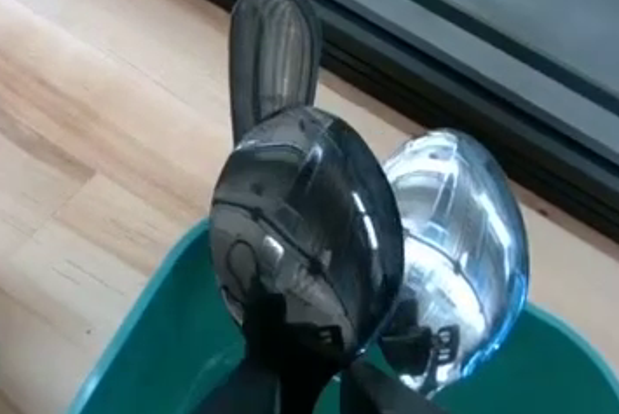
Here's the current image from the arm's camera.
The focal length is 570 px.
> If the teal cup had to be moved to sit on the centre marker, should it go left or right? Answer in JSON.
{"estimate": "left"}
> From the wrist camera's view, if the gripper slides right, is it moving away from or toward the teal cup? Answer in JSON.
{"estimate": "toward"}
